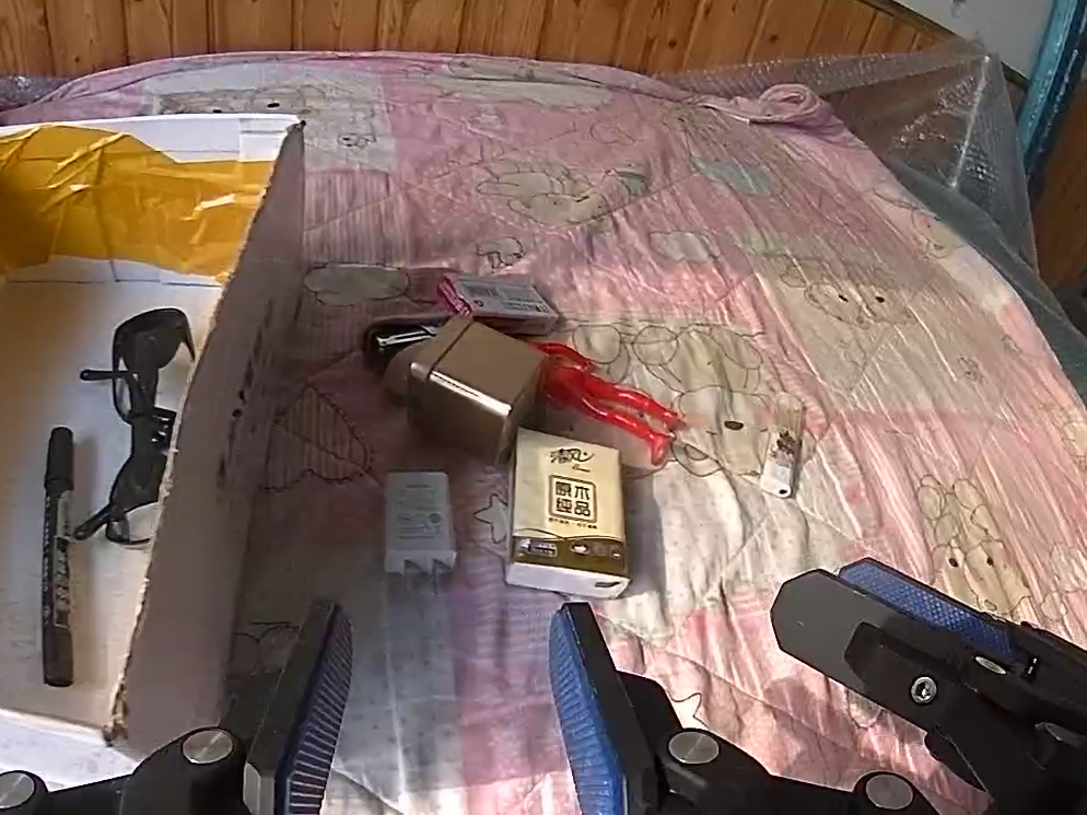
[request] Order the red clip and the tissue pack by distance to the camera: which is closest?
A. the tissue pack B. the red clip
[reply] A
[request] Could you tell me how far apart the red clip @ x=608, y=398 and the flat packet @ x=504, y=300 really are?
A. 0.033 metres B. 0.133 metres C. 0.052 metres D. 0.083 metres
[reply] D
[request] Between the pink bed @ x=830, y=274 and the marker, which is nearer the lens?
A. the marker B. the pink bed
[reply] A
[request] Do you know how wide the charger is?
A. 0.063 metres B. 0.030 metres
[reply] B
[request] which one closer to camera, the tan case or the small tube?
A. the small tube B. the tan case
[reply] B
